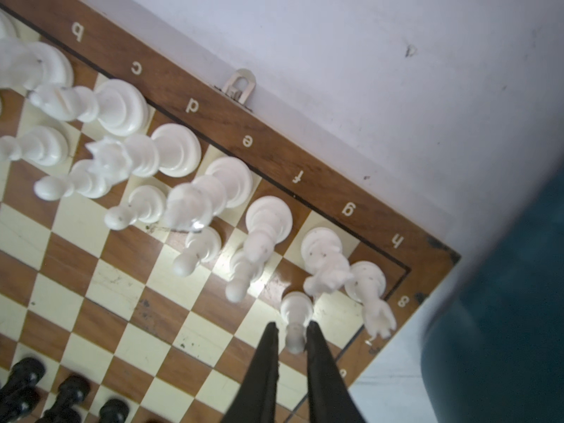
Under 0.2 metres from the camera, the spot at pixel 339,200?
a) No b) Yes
b) Yes
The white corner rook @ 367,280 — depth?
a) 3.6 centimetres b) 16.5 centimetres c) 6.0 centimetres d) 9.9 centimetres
d) 9.9 centimetres
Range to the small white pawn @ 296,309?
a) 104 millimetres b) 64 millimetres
a) 104 millimetres
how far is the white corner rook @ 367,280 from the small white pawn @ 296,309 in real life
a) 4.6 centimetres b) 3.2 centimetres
b) 3.2 centimetres
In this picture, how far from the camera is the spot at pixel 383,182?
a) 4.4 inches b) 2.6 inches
a) 4.4 inches
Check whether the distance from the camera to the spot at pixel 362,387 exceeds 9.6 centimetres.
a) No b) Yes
b) Yes
